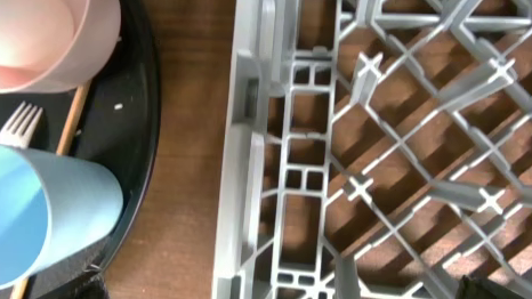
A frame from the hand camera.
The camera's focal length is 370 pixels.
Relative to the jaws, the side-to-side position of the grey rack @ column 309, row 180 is 1.7 centimetres right.
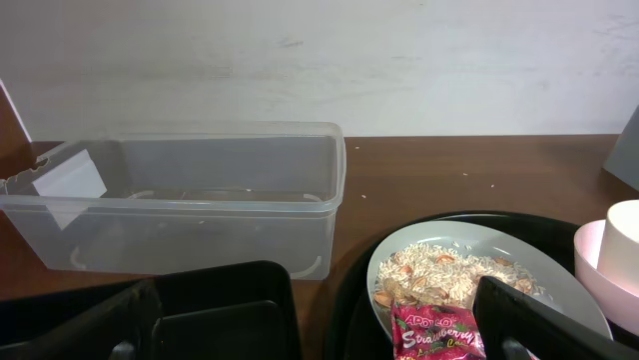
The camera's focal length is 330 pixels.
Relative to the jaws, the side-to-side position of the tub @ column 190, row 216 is 10.7 centimetres left.
